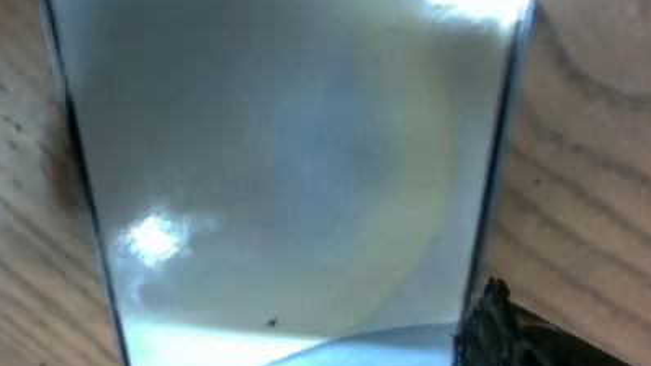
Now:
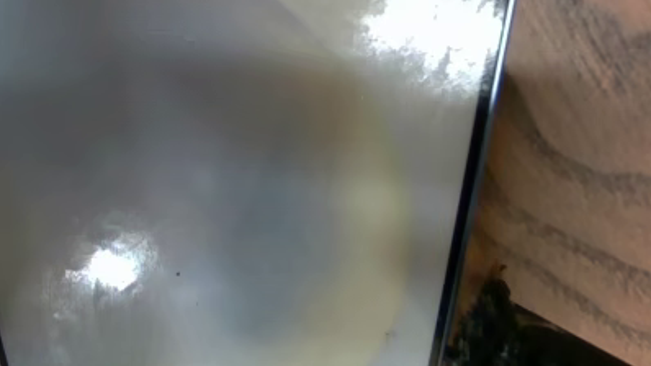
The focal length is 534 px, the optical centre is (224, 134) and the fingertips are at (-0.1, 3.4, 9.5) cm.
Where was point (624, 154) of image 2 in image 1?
[648, 77]
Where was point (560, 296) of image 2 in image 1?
[590, 208]
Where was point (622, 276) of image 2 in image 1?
[648, 190]
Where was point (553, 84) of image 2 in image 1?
[581, 15]
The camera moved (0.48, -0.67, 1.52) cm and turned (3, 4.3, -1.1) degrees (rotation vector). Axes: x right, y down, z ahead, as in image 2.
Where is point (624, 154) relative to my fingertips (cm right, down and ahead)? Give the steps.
Match in image 1: (648, 77)
Lens distortion: small
With the camera's turn undone = (648, 77) rotated by (-3, -4.3, 1.1) degrees = (586, 115)
Shift in y = 115 - 154 = -39 px
Pixels from centre = 115 - 134 = -19 px
Depth = (focal length · move down - pixels from centre · move ahead) / shift = (534 · (-0.67) - (-19) · 1.52) / (-39) = (-357.78 - (-28.88)) / (-39) = -328.9 / (-39) = 8.4 cm
Right of the camera = (x - centre x) · depth / focal length = (624 - 224) · 8.4 / 534 = 6.3 cm
Down from the camera = (y - centre y) · depth / focal length = (154 - 134) · 8.4 / 534 = 0.3 cm
Offset = (right, down, depth) - fingertips = (6.3, 0.3, 8.4) - (-0.1, 3.4, 9.5) = (6.4, -3.1, -1.1) cm
Between the fingers? no
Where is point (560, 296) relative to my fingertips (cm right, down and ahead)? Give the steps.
Match in image 1: (590, 208)
Lens distortion: small
With the camera's turn undone = (590, 208) rotated by (-3, -4.3, 1.1) degrees = (535, 239)
Shift in y = 239 - 296 = -57 px
Pixels from centre = 239 - 134 = 105 px
Depth = (focal length · move down - pixels from centre · move ahead) / shift = (534 · (-0.67) - 105 · 1.52) / (-57) = (-357.78 - 159.6) / (-57) = -517.38 / (-57) = 9.1 cm
Right of the camera = (x - centre x) · depth / focal length = (560 - 224) · 9.1 / 534 = 5.7 cm
Down from the camera = (y - centre y) · depth / focal length = (296 - 134) · 9.1 / 534 = 2.8 cm
Offset = (right, down, depth) - fingertips = (5.7, 2.8, 9.1) - (-0.1, 3.4, 9.5) = (5.8, -0.6, -0.4) cm
Between the fingers? no
